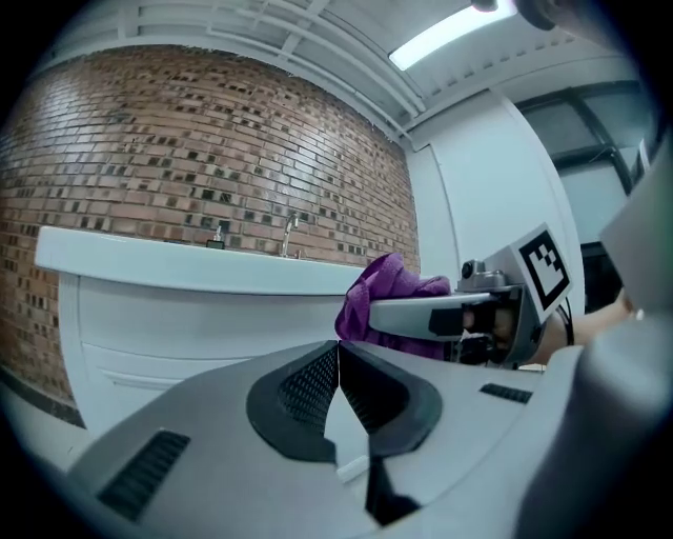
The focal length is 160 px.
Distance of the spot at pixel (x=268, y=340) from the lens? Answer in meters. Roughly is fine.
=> 0.21 m.
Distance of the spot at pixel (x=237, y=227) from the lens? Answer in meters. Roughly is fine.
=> 0.58 m.
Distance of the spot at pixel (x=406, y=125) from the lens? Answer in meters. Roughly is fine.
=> 1.42 m.
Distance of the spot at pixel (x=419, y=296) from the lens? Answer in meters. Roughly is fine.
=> 0.12 m.
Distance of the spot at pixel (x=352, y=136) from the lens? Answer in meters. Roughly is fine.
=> 1.10 m.
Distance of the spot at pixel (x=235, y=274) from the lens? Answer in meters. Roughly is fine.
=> 0.16 m.
